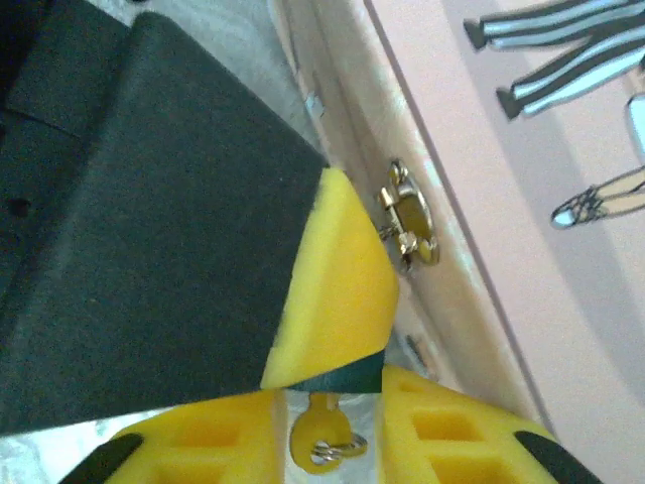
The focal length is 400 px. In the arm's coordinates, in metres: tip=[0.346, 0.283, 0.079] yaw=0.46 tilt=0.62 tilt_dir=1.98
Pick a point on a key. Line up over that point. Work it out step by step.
Key: pixel (320, 434)
Where the gripper would land: (327, 388)
Gap right in the picture ≈ -0.002 m
Gap up in the picture ≈ -0.011 m
Picture right, in the arm's axes = (cos(yaw), sin(yaw)) = (cos(0.46), sin(0.46)) = (0.896, 0.444)
Picture up, in the arm's axes = (-sin(yaw), cos(yaw)) = (-0.444, 0.896)
Move = gap right × picture right + gap up × picture up = -0.002 × (0.896, 0.444) + (-0.011) × (-0.444, 0.896) = (0.003, -0.011) m
Target = tip + move = (0.346, 0.283) + (0.003, -0.011) = (0.349, 0.272) m
Distance to move = √(0.003² + (-0.011)²) = 0.011 m
Lined up to begin with (within 0.02 m)? 0.011 < 0.02, so yes
